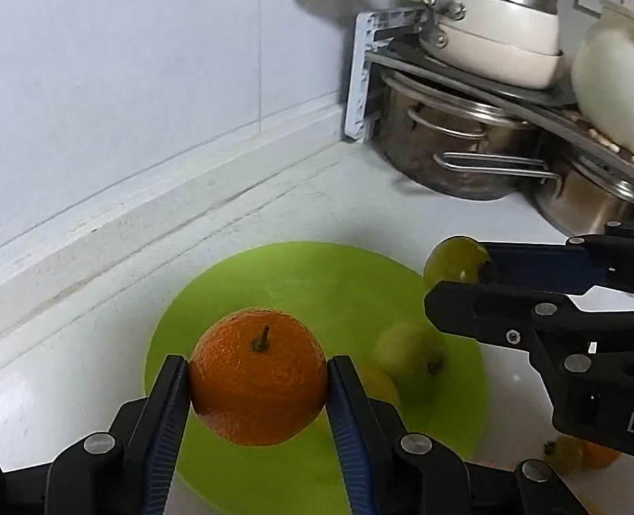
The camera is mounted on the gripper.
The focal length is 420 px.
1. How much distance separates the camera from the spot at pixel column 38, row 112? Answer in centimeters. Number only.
21.8
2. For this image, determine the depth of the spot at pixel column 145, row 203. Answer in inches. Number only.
12.5
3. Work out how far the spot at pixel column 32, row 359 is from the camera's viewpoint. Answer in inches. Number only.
9.6
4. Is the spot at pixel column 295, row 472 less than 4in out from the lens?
No
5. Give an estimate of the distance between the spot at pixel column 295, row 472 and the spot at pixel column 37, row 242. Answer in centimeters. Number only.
24.3
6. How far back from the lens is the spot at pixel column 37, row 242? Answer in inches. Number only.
10.2
